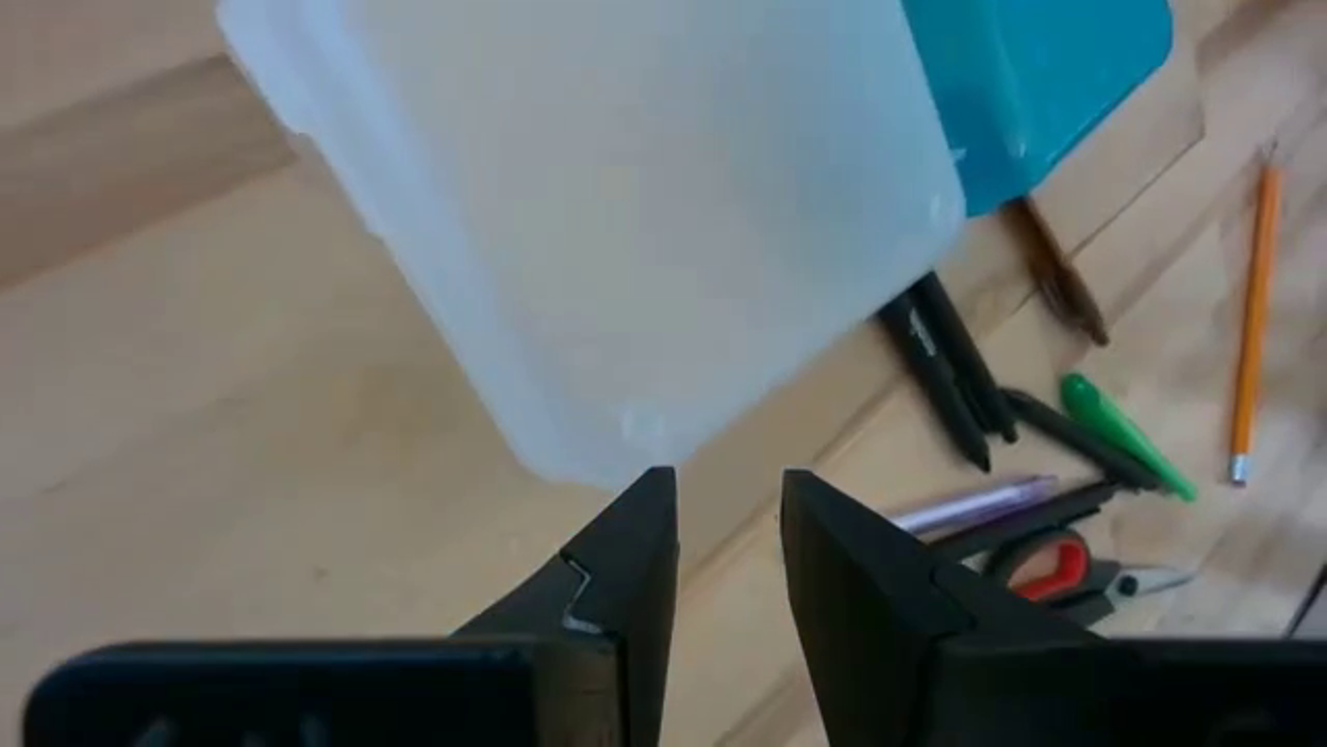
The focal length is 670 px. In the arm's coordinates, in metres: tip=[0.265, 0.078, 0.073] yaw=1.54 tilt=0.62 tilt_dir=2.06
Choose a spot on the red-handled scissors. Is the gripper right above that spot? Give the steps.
Red-handled scissors: at (1089, 584)
Spot straight below the gripper: (566, 445)
Error right in the picture ~ 0.265 m
Error up in the picture ~ -0.088 m
Picture right, in the arm's axes = (cos(yaw), sin(yaw)) = (cos(1.54), sin(1.54)) = (0.031, 1.000)
Picture up, in the arm's axes = (-sin(yaw), cos(yaw)) = (-1.000, 0.031)
Move = error right * picture right + error up * picture up = 0.265 * (0.031, 1.000) + (-0.088) * (-1.000, 0.031) = (0.096, 0.262) m
Target = tip + move = (0.265, 0.078) + (0.096, 0.262) = (0.361, 0.340) m
Length of the move = sqrt(0.096**2 + 0.262**2) = 0.279 m
Lined up (within 0.02 m)? 0.279 >= 0.02, so no
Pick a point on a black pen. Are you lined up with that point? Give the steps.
Black pen: at (900, 318)
Spot straight below the gripper: (566, 445)
Error right in the picture ~ 0.126 m
Error up in the picture ~ 0.034 m
Picture right, in the arm's axes = (cos(yaw), sin(yaw)) = (cos(1.54), sin(1.54)) = (0.031, 1.000)
Picture up, in the arm's axes = (-sin(yaw), cos(yaw)) = (-1.000, 0.031)
Move = error right * picture right + error up * picture up = 0.126 * (0.031, 1.000) + 0.034 * (-1.000, 0.031) = (-0.030, 0.127) m
Target = tip + move = (0.265, 0.078) + (-0.030, 0.127) = (0.235, 0.205) m
Length of the move = sqrt((-0.030)**2 + 0.127**2) = 0.130 m
Lined up (within 0.02 m)? 0.130 >= 0.02, so no
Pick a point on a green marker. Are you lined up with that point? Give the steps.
Green marker: at (1089, 405)
Spot straight below the gripper: (566, 445)
Error right in the picture ~ 0.246 m
Error up in the picture ~ -0.002 m
Picture right, in the arm's axes = (cos(yaw), sin(yaw)) = (cos(1.54), sin(1.54)) = (0.031, 1.000)
Picture up, in the arm's axes = (-sin(yaw), cos(yaw)) = (-1.000, 0.031)
Move = error right * picture right + error up * picture up = 0.246 * (0.031, 1.000) + (-0.002) * (-1.000, 0.031) = (0.010, 0.246) m
Target = tip + move = (0.265, 0.078) + (0.010, 0.246) = (0.275, 0.324) m
Length of the move = sqrt(0.010**2 + 0.246**2) = 0.246 m
Lined up (within 0.02 m)? 0.246 >= 0.02, so no
